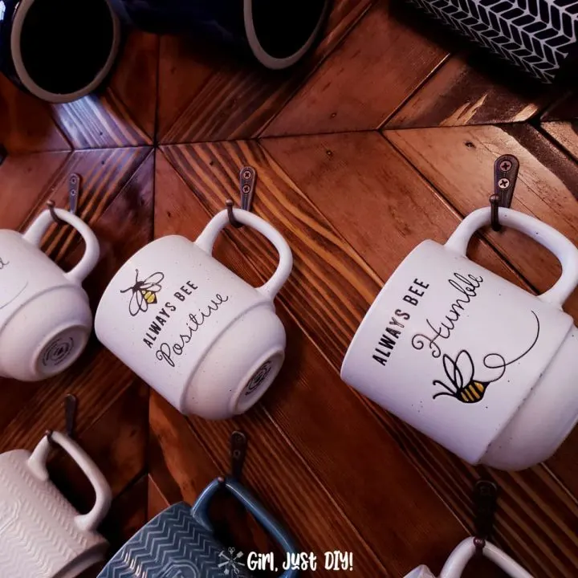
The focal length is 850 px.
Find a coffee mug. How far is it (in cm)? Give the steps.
Pixel: (197, 322)
Opposite edges: (133, 256), (265, 391)
Apparent size = sqrt((265 - 133)^2 + (391 - 256)^2) = 189 px
Physical size: about 10.9 cm
Depth = focal length * physical size / apparent size = 850 * 10.9 / 189 = 49.0 cm
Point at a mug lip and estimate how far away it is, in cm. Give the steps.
Pixel: (379, 300)
Opposite edges: (340, 376), (425, 239)
Apparent size = sqrt((425 - 340)^2 + (376 - 239)^2) = 161 px
Physical size: about 8.4 cm
Depth = focal length * physical size / apparent size = 850 * 8.4 / 161 = 44.3 cm
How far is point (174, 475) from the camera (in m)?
0.583
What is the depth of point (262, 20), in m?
0.505
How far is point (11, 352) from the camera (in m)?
0.544
